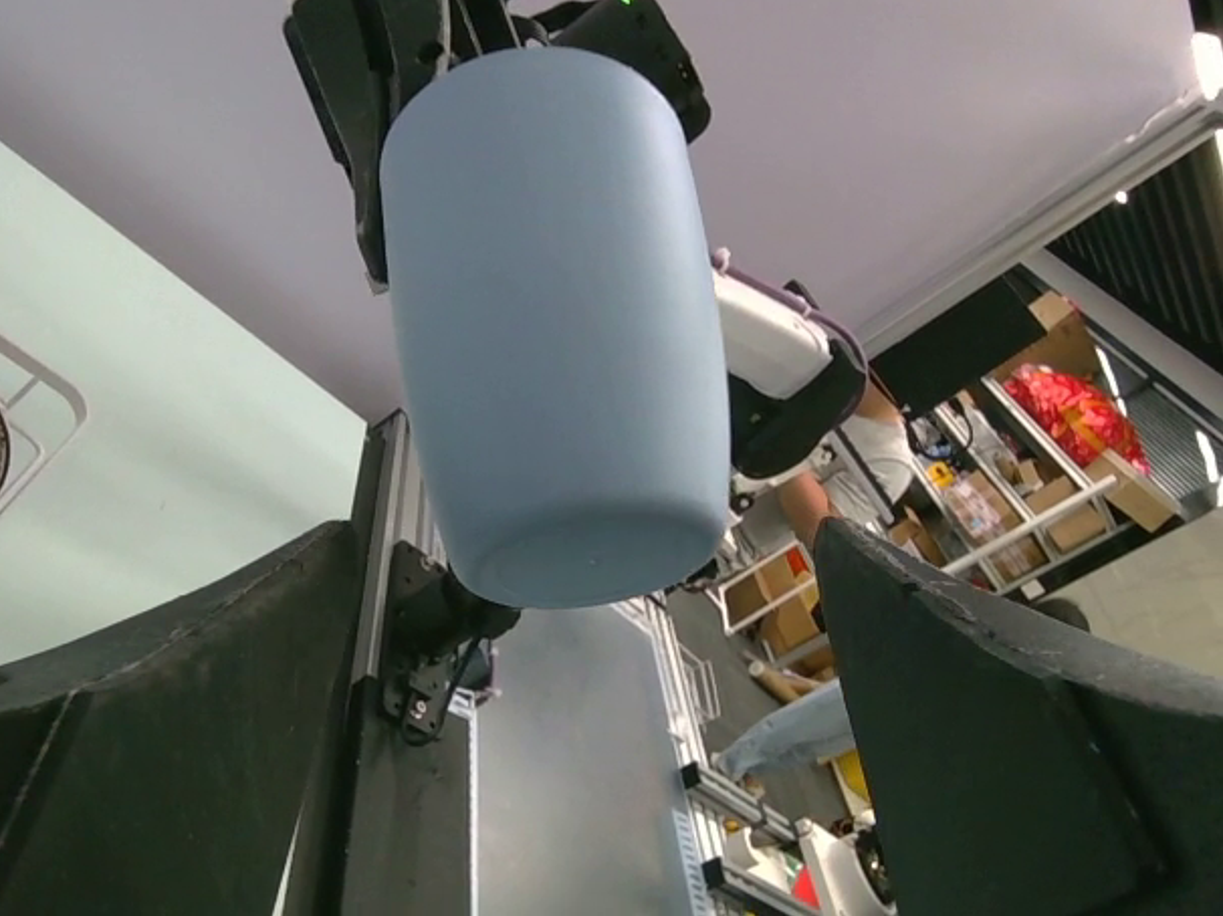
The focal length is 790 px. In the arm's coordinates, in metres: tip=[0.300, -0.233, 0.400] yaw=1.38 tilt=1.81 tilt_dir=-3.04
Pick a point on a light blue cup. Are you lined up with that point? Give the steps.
Light blue cup: pixel (556, 317)
Going straight down, the gripper lands at: (582, 533)
Offset right in the image: about -0.030 m
Offset up in the image: about 0.024 m
Image right, in the arm's axes = (cos(yaw), sin(yaw)) = (cos(1.38), sin(1.38)) = (0.190, 0.982)
Image up, in the arm's axes = (-sin(yaw), cos(yaw)) = (-0.982, 0.190)
Move = offset right * image right + offset up * image up = -0.030 * (0.190, 0.982) + 0.024 * (-0.982, 0.190) = (-0.029, -0.025) m
New position = tip + move = (0.300, -0.233) + (-0.029, -0.025) = (0.271, -0.258) m
Distance to move = sqrt((-0.029)^2 + (-0.025)^2) = 0.038 m
Lined up (within 0.02 m)? 0.038 >= 0.02, so no
